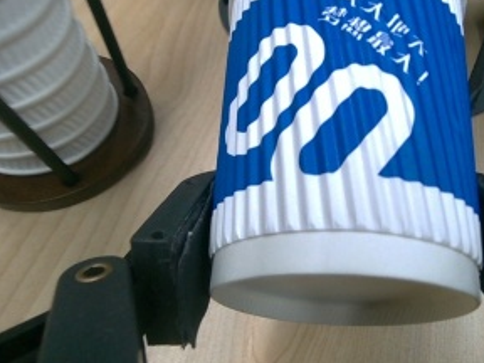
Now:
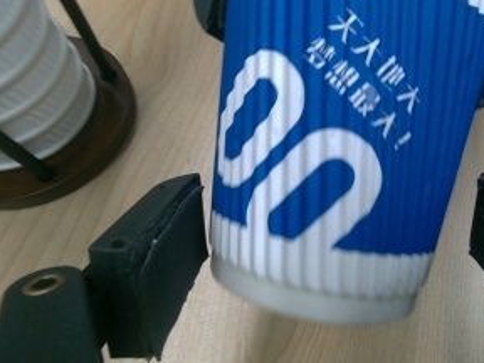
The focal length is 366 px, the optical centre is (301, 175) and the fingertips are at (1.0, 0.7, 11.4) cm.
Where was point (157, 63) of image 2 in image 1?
[173, 82]
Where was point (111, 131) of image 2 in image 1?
[131, 143]
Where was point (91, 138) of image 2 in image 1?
[113, 148]
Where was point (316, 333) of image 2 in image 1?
[318, 333]
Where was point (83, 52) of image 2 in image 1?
[110, 71]
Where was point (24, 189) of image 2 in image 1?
[50, 192]
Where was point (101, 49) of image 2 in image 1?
[125, 66]
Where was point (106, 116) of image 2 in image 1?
[127, 128]
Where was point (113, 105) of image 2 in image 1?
[133, 118]
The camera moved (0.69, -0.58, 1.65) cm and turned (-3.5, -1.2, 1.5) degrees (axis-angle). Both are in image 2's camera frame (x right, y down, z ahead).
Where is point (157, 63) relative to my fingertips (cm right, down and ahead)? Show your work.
Same point in image 1: (173, 82)
Lens distortion: small
Corrected for the turn = (173, 82) rotated by (3.5, 1.2, -1.5) degrees = (177, 62)
Parallax in x = 177 - 157 = 20 px
Pixels from centre = 177 - 301 = -124 px
Depth = (focal length * move right - pixels from centre * move ahead) / parallax = (366 * 0.69 - (-124) * 1.65) / 20 = (252.54 - (-204.6)) / 20 = 457.14 / 20 = 22.9 cm
Right of the camera = (x - centre x) * depth / focal length = (157 - 301) * 22.9 / 366 = -9.0 cm
Down from the camera = (y - centre y) * depth / focal length = (63 - 175) * 22.9 / 366 = -7.0 cm
Offset = (right, down, depth) - fingertips = (-9.0, -7.0, 22.9) - (1.0, 0.7, 11.4) = (-10.0, -7.7, 11.5) cm
Between the fingers? no
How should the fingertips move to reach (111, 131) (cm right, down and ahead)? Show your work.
Same point in image 1: (131, 143)
Lens distortion: small
Corrected for the turn = (131, 143) rotated by (3.5, 1.2, -1.5) degrees = (138, 125)
Parallax in x = 138 - 111 = 27 px
Pixels from centre = 138 - 301 = -163 px
Depth = (focal length * move right - pixels from centre * move ahead) / parallax = (366 * 0.69 - (-163) * 1.65) / 27 = (252.54 - (-268.95)) / 27 = 521.49 / 27 = 19.3 cm
Right of the camera = (x - centre x) * depth / focal length = (111 - 301) * 19.3 / 366 = -10.0 cm
Down from the camera = (y - centre y) * depth / focal length = (131 - 175) * 19.3 / 366 = -2.3 cm
Offset = (right, down, depth) - fingertips = (-10.0, -2.3, 19.3) - (1.0, 0.7, 11.4) = (-11.0, -3.0, 7.9) cm
Between the fingers? no
